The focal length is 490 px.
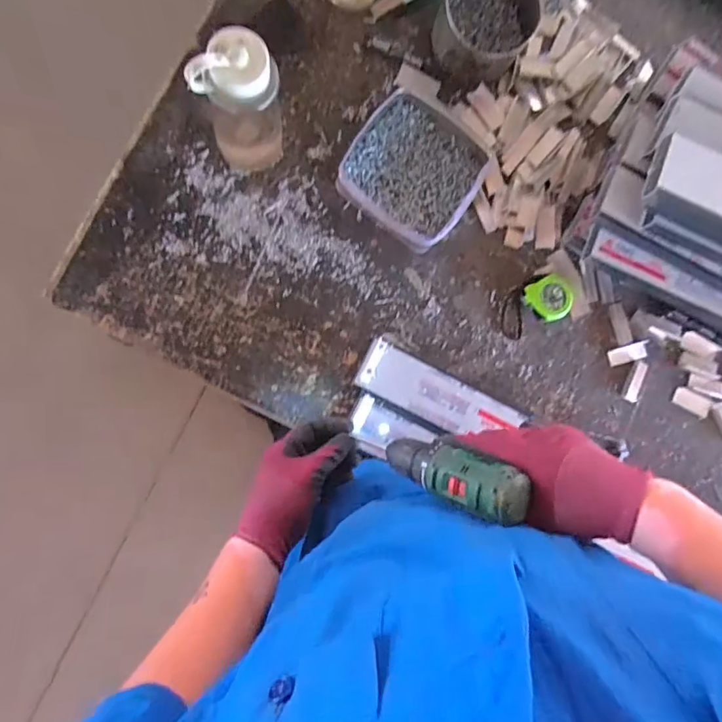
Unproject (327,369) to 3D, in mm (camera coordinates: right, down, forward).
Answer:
(-49, 12, 729)

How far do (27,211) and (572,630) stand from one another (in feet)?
4.17

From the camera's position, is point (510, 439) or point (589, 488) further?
point (510, 439)

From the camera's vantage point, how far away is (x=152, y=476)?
4.093 ft

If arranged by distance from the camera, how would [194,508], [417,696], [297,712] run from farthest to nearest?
[194,508]
[297,712]
[417,696]

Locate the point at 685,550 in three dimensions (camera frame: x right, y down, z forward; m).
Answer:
(0.249, 0.146, 0.378)

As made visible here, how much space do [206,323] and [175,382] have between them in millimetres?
641

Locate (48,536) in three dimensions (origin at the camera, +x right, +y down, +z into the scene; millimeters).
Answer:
(-648, 364, 1023)

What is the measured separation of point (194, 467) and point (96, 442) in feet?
0.87

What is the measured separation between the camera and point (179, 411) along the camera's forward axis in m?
1.30

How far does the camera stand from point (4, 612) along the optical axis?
0.94 meters

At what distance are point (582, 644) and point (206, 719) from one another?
0.710 ft

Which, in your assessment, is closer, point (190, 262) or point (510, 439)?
point (510, 439)

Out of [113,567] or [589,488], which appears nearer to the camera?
[589,488]

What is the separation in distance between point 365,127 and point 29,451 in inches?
34.82

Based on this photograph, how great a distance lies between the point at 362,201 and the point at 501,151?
0.24 meters

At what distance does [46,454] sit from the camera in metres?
1.02

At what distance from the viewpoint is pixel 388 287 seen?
0.75 metres

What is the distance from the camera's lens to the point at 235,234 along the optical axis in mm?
729

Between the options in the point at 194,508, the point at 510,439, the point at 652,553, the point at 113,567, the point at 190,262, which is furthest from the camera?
the point at 194,508

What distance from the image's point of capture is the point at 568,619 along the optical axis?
0.29 metres

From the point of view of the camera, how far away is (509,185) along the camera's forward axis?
0.77 metres

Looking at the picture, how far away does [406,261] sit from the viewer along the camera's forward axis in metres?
0.76
